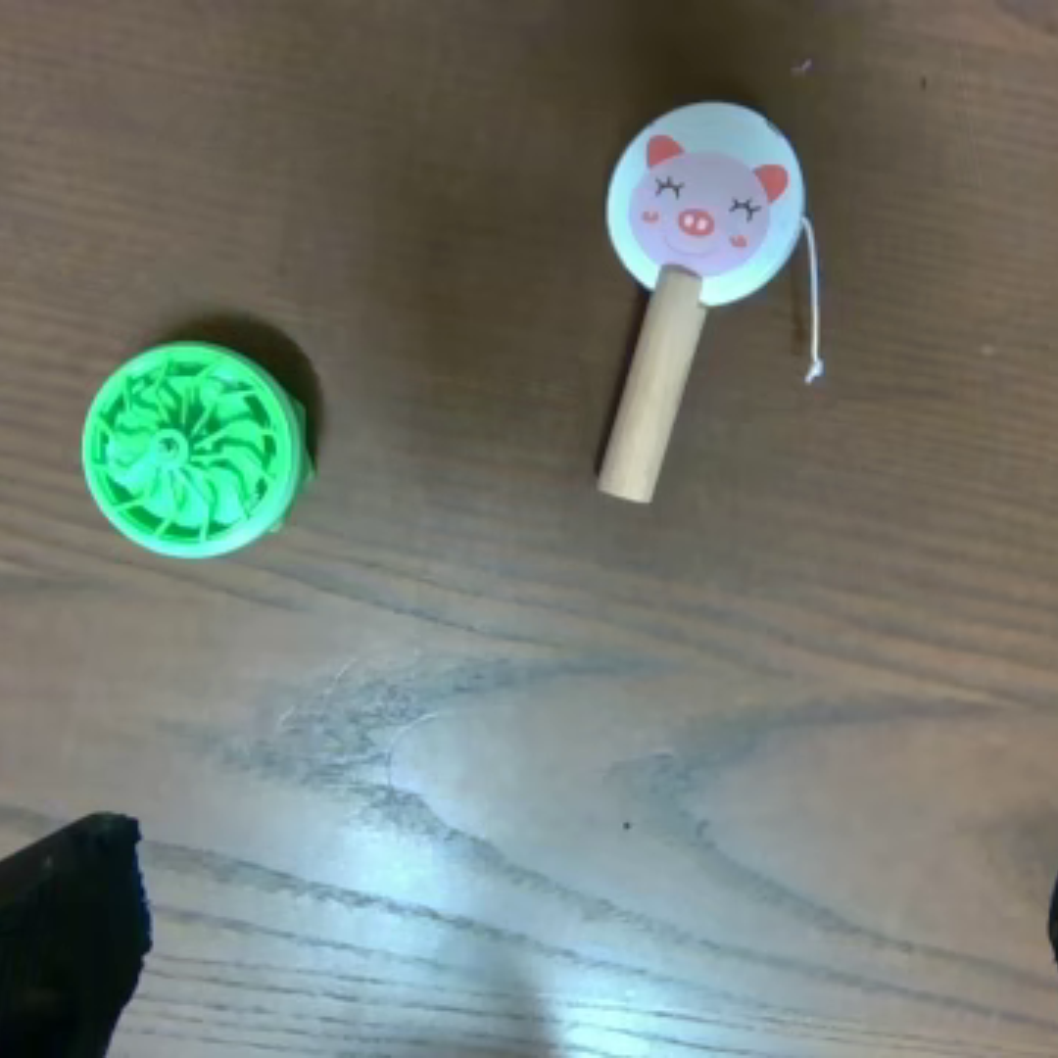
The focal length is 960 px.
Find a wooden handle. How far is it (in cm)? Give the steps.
Position in the image: (674, 312)
Endpoints: (621, 498), (687, 275)
Apparent size = sqrt((687 - 621)**2 + (498 - 275)**2) = 233 px
Real size ~ 5.8 cm
Depth = focal length * real size / apparent size = 960 * 5.8 / 233 = 23.9 cm
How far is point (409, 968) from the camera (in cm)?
26.4
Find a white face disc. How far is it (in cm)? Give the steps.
Position in the image: (706, 201)
Endpoints: (616, 173), (799, 228)
Apparent size = sqrt((799 - 616)**2 + (228 - 173)**2) = 191 px
Real size ~ 4.8 cm
Depth = focal length * real size / apparent size = 960 * 4.8 / 191 = 24.1 cm
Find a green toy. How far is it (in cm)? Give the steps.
Position in the image: (198, 459)
Endpoints: (97, 394), (286, 508)
Apparent size = sqrt((286 - 97)**2 + (508 - 394)**2) = 221 px
Real size ~ 5.2 cm
Depth = focal length * real size / apparent size = 960 * 5.2 / 221 = 22.6 cm
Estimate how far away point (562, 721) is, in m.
0.262
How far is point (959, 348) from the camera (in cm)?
26.4
